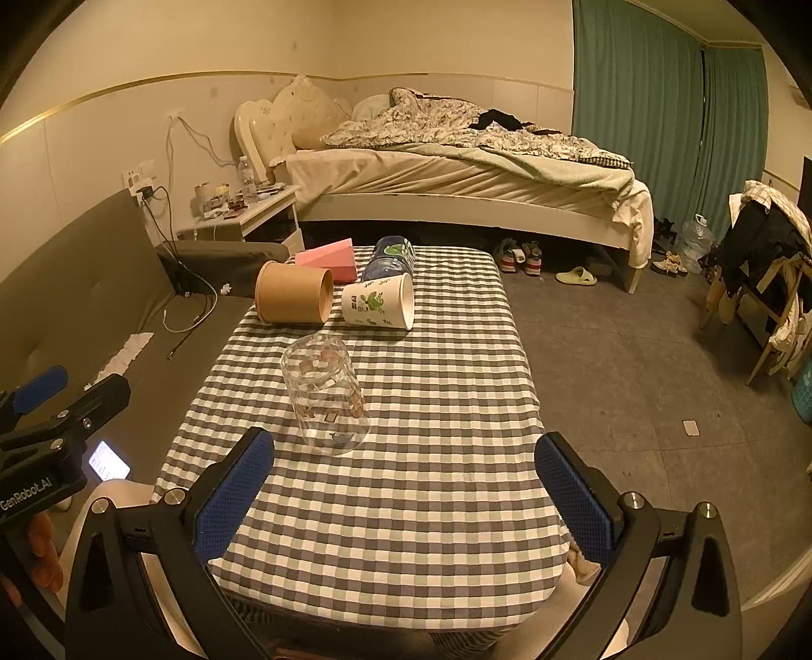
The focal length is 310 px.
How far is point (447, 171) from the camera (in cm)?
125.6
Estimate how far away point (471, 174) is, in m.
1.244
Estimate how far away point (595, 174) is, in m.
1.082
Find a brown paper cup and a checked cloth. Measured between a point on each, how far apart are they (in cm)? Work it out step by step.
Brown paper cup: at (289, 294), depth ≈ 37.2 cm
Checked cloth: at (432, 525), depth ≈ 22.2 cm
Difference in the image plane ≈ 26.8 cm
Depth difference = 37.2 - 22.2 = 15.0 cm
Straight-line distance = sqrt(difference in the image plane^2 + depth difference^2) = sqrt(26.8^2 + 15.0^2) = 30.7 cm
